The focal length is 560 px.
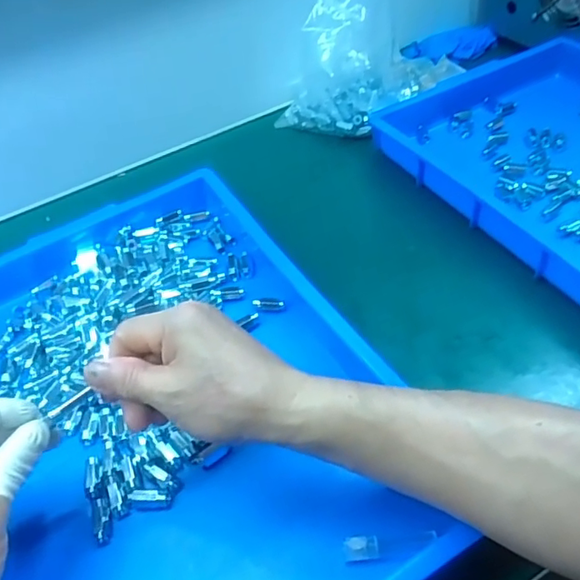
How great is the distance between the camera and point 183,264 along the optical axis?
1.711ft

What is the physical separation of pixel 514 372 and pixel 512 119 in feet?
1.098

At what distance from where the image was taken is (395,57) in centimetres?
67.9

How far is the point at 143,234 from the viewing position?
0.551 meters

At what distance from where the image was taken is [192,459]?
39.1 cm

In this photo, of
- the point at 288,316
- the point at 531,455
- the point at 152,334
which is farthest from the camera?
the point at 288,316

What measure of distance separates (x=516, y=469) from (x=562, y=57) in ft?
1.902

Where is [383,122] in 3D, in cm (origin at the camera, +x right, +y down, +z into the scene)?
(9.9, -17.6, 58.7)

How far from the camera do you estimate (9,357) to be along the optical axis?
0.474 m

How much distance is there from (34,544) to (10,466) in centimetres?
9.7

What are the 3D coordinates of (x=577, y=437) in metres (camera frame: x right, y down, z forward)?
(0.139, 0.071, 0.269)

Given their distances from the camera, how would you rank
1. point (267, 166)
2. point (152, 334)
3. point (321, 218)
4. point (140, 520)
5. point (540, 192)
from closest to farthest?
point (152, 334) → point (140, 520) → point (540, 192) → point (321, 218) → point (267, 166)

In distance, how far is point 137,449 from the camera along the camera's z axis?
0.403m

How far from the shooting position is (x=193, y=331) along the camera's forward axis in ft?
1.025

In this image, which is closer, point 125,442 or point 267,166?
point 125,442

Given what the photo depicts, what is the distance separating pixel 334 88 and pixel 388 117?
0.350 feet

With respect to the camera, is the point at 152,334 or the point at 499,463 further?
the point at 152,334

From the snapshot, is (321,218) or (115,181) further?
(115,181)

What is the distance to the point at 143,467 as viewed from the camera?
1.286 feet

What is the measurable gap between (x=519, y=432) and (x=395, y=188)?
1.175ft

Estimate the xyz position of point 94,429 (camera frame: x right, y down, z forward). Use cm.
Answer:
(-14.7, 10.5, 41.7)

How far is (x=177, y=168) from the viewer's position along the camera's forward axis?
26.41 inches

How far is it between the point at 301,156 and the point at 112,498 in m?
0.429
